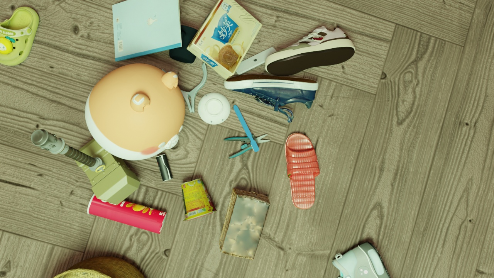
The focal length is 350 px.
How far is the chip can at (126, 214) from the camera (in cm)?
107.3
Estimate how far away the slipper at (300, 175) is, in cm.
112.3
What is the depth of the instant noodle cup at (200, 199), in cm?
108.2
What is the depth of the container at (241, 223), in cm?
107.8
